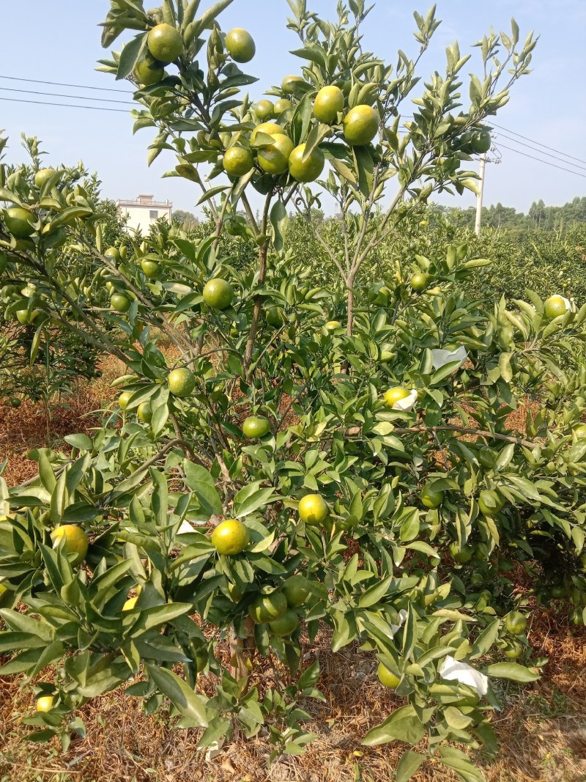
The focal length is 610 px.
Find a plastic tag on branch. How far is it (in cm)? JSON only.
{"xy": [464, 675], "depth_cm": 105.8}
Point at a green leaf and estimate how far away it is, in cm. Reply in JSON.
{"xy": [397, 728], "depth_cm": 93.8}
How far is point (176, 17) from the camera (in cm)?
107.1
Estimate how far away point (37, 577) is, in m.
0.95
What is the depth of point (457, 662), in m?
1.10
